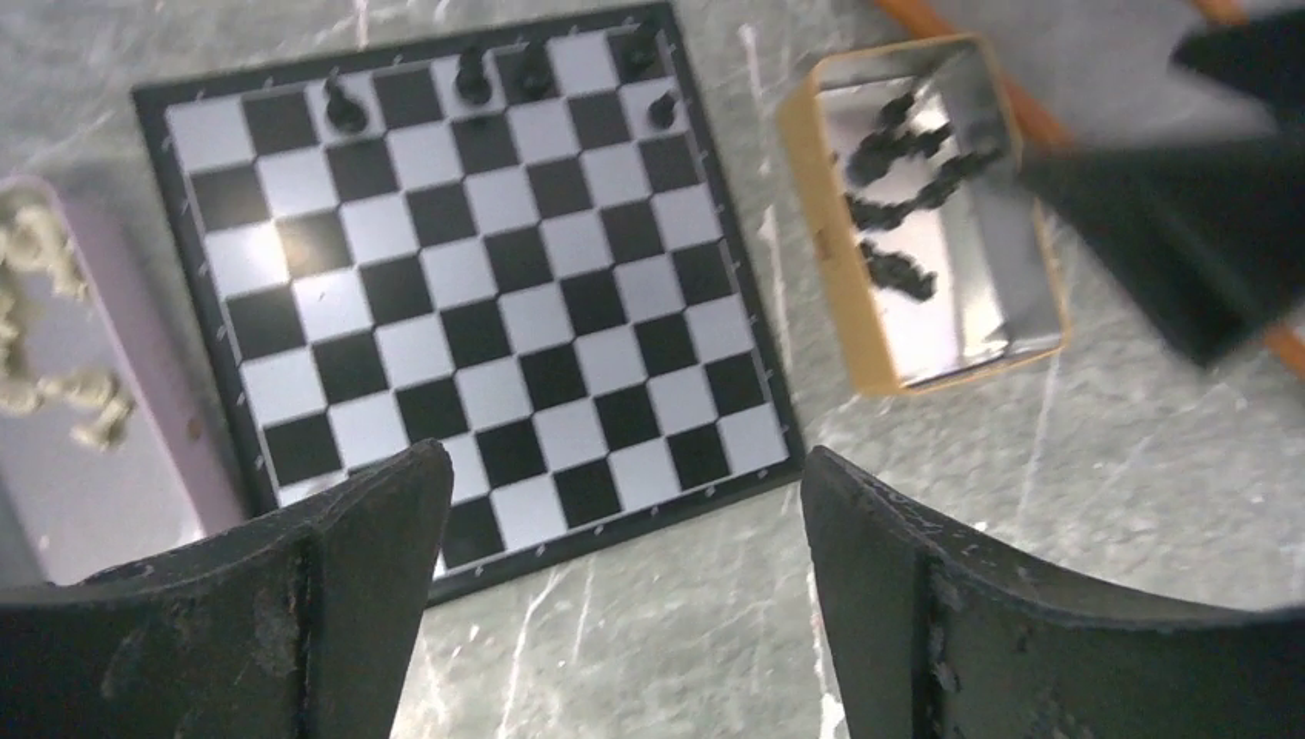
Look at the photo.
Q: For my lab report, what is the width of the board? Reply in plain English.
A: Around 27.8 cm across.
